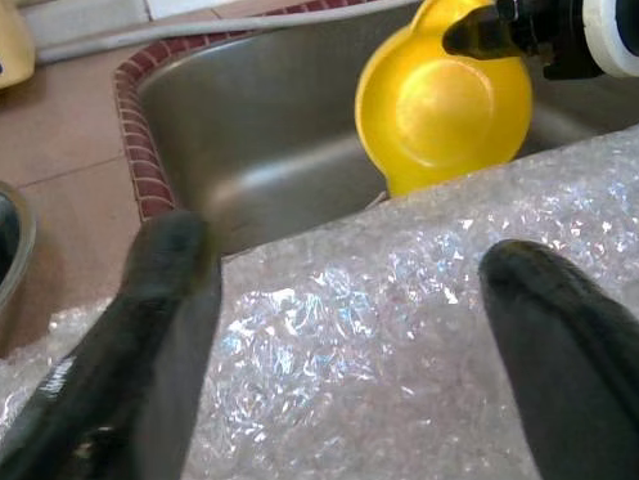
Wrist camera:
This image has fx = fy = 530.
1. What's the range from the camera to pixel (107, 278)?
approximately 8.1 inches
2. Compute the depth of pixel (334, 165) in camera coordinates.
approximately 20.7 inches
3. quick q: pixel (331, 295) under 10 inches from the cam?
yes
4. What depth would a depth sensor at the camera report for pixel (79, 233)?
approximately 9.2 inches
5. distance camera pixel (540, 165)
approximately 6.5 inches
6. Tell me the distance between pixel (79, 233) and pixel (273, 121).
approximately 11.5 inches
